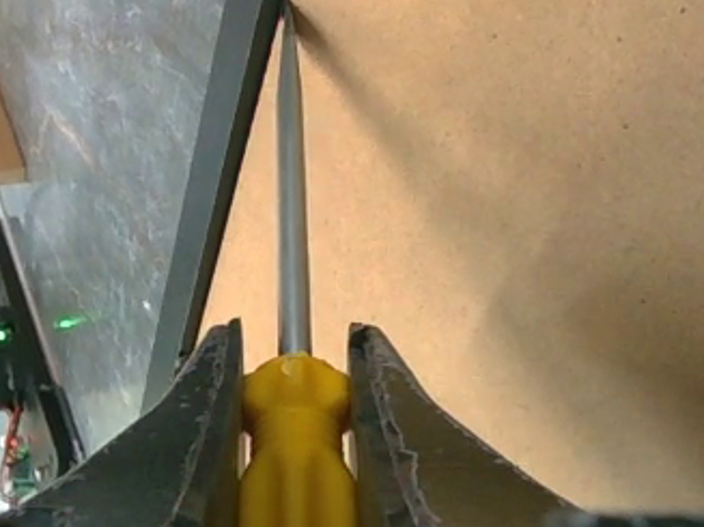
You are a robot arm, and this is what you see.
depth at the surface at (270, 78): 21.3cm
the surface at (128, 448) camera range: 9.2cm
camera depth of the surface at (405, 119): 17.1cm
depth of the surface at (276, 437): 12.1cm
